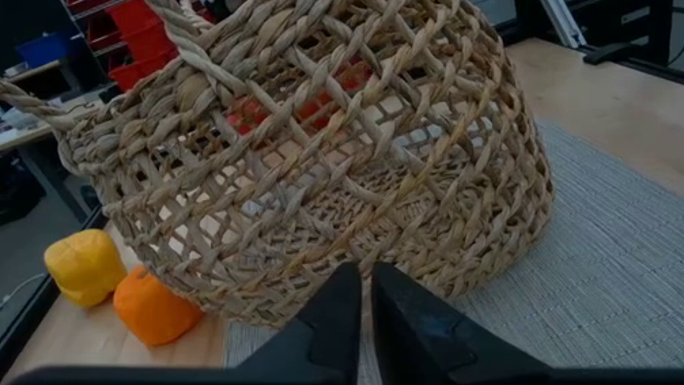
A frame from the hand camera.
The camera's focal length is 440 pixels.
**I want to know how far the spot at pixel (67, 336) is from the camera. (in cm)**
42.8 centimeters or so.

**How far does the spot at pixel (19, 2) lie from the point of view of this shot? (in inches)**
138.7 inches or so.

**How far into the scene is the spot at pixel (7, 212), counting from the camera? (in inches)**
The depth is 137.1 inches.

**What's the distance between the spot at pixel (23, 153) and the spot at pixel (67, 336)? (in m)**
Roughly 2.510 meters.

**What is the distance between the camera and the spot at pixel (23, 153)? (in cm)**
Roughly 240.8 centimeters from the viewpoint.

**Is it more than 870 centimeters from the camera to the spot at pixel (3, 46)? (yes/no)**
no

